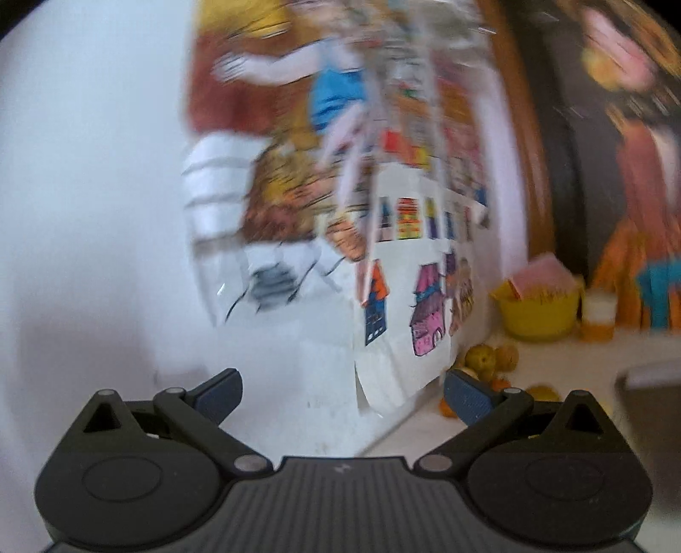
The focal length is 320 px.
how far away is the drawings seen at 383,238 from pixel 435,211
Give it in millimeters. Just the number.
115
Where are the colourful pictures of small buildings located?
On the white sheet against the wall
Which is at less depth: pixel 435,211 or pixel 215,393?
pixel 215,393
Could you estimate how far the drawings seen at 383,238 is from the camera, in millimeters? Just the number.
315
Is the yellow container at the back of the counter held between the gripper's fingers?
No, the yellow container is not held by the gripper.
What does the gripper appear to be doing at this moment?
Holding its jaws open, grasping nothing
